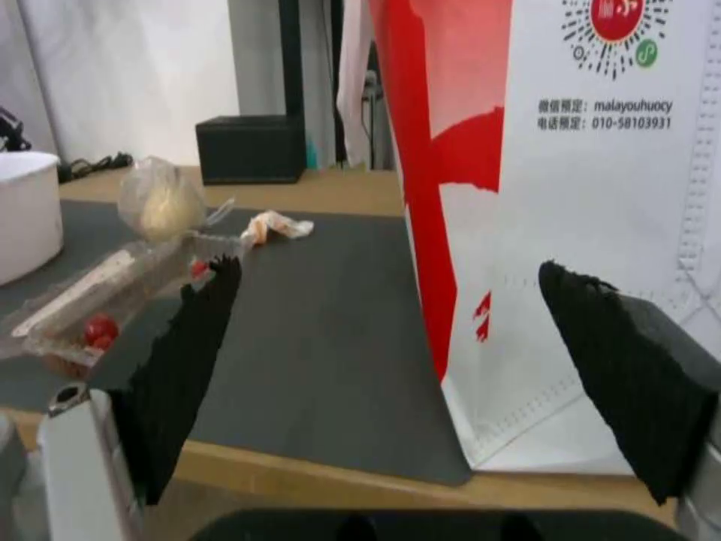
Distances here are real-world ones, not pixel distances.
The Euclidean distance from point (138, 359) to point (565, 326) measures 11.5 centimeters.
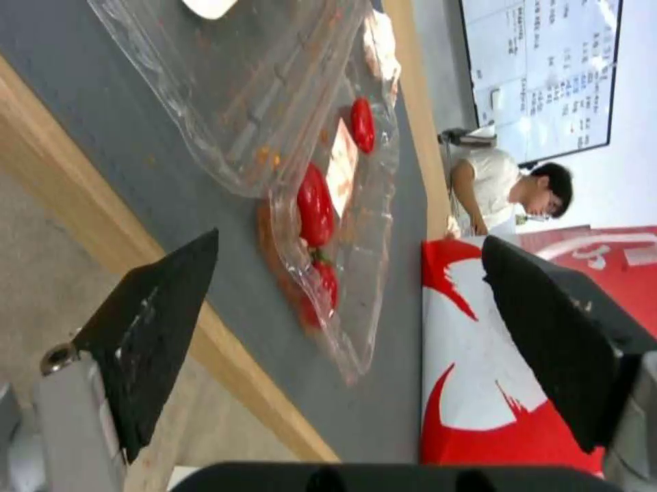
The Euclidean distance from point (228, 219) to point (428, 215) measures 49.7 centimeters.
